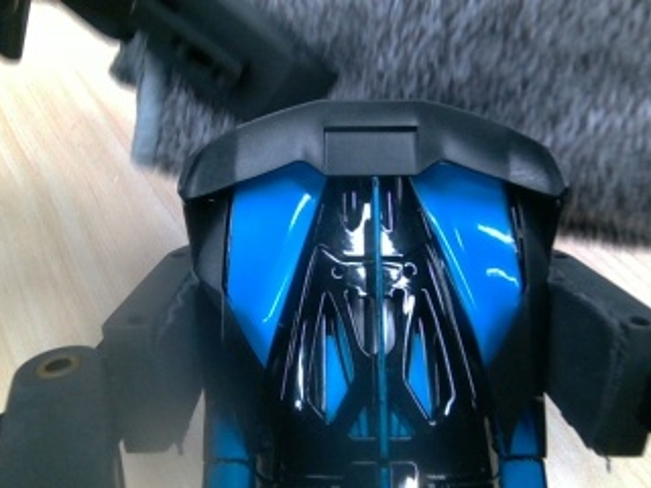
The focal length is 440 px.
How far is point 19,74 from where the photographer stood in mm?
260

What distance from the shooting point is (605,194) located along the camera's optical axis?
3.62 inches

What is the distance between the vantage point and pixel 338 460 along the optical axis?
0.248 feet

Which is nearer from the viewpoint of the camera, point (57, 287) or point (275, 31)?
point (275, 31)

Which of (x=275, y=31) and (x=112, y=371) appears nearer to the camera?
(x=112, y=371)

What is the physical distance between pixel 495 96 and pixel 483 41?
1.2 cm

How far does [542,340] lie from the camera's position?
0.255 ft

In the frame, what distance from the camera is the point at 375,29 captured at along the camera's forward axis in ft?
0.317

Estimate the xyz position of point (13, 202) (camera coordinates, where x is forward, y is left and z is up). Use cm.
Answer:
(21.3, 15.2, 2.0)

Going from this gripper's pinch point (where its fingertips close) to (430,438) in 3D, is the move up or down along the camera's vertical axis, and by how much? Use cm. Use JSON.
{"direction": "down", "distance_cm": 2.6}

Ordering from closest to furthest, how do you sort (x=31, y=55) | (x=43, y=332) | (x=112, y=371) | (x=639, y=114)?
(x=112, y=371)
(x=639, y=114)
(x=43, y=332)
(x=31, y=55)

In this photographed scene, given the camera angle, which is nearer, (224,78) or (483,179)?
(483,179)

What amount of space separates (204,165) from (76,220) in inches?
6.47

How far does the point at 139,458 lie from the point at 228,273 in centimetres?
11.7

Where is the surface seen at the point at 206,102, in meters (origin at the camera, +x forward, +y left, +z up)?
(0.100, 0.027, 0.032)

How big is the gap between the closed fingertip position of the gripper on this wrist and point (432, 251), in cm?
3.9

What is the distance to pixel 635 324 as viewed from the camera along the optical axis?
0.063m

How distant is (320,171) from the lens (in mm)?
73

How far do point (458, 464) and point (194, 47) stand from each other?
96 mm

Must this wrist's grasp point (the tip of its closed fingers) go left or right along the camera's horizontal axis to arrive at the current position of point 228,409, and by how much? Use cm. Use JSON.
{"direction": "left", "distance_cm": 2.5}

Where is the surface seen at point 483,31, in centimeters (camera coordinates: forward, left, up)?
(9.3, -3.3, 4.5)

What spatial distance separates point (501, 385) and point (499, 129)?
43 mm

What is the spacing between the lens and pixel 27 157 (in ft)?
0.745

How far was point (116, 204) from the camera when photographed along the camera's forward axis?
0.212 meters

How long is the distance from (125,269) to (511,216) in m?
0.170

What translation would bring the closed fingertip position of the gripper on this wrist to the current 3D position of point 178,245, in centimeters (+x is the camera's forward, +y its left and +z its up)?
(8.7, 7.5, 0.6)

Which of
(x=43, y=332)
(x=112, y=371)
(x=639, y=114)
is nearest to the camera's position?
(x=112, y=371)
